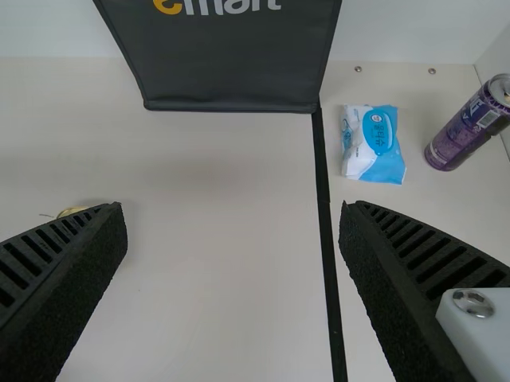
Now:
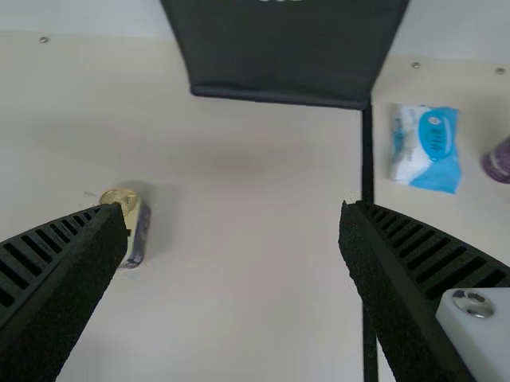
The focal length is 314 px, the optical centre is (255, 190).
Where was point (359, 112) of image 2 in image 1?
[310, 115]
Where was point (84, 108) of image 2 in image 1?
[36, 130]
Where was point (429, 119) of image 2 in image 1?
[372, 117]
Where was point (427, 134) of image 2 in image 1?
[371, 130]
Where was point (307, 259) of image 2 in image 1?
[271, 258]
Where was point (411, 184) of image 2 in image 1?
[361, 178]
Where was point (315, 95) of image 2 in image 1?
[267, 102]
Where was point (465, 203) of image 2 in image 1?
[412, 191]
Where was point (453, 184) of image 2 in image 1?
[399, 175]
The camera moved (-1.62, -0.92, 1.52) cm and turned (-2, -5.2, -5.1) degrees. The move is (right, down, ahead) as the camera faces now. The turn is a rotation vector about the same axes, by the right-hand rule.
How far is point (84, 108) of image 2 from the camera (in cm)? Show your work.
Same point in image 1: (36, 130)
Lens distortion: small
Without the rotation = (36, 130) rotated by (2, 5.2, 5.1) degrees = (81, 105)
Parallax in x = 81 − 84 = -3 px, too small to triangulate
Estimated depth ≈ 53.4 cm
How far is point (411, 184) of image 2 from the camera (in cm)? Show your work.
Same point in image 1: (361, 178)
Lens distortion: small
Without the rotation = (361, 178) rotated by (2, 5.2, 5.1) degrees = (395, 178)
Parallax in x = 395 − 411 = -16 px
Pixels from centre = 395 − 255 = 140 px
Depth = (focal length × move right − pixels from centre × move ahead) / parallax = (314 × (-1.62) − 140 × 1.52) / (-16) = (-508.68 − 212.8) / (-16) = -721.48 / (-16) = 45.1 cm
